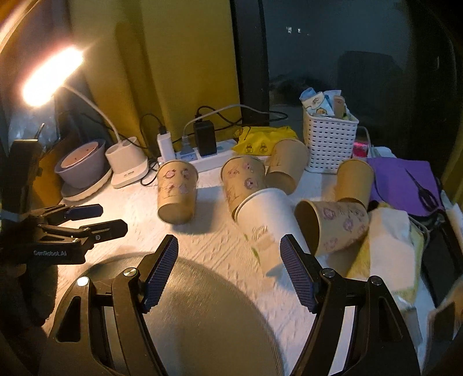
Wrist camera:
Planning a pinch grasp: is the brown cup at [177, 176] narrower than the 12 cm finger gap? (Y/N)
Y
